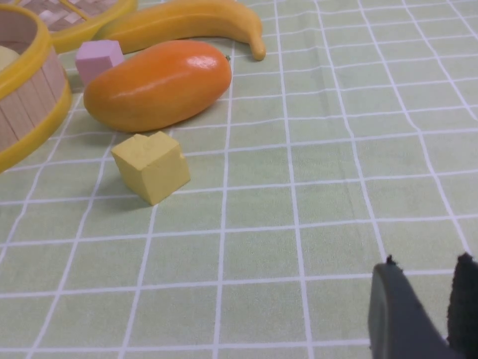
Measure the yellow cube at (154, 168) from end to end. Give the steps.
Actual size ~ 5.0 cm
Edges: (135, 134), (170, 194)
Size in pixels = sqrt((170 - 135)**2 + (194 - 134)**2) = 69 px
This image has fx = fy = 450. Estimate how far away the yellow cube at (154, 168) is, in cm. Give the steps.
Distance from the camera = focal length * actual size / size in pixels = 450 * 5.0 / 69 = 32.6 cm
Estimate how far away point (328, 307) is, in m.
0.25
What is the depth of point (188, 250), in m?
0.29
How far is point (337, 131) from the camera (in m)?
0.36
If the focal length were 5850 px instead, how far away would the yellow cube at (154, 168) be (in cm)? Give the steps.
Distance from the camera = focal length * actual size / size in pixels = 5850 * 5.0 / 69 = 423.9 cm
